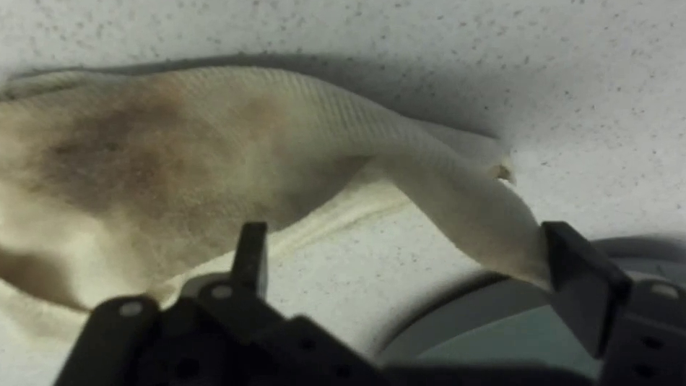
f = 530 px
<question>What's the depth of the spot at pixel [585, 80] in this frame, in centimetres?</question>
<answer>about 20.7 cm</answer>
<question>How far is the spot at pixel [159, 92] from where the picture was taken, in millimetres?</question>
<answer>about 164 mm</answer>
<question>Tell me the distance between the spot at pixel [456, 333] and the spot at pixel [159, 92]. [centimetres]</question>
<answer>about 19.8 cm</answer>
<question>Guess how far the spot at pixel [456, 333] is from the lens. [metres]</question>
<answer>about 0.284 m</answer>
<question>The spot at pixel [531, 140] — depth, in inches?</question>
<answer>about 9.0 in</answer>
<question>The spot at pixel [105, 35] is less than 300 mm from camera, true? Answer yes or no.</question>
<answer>yes</answer>
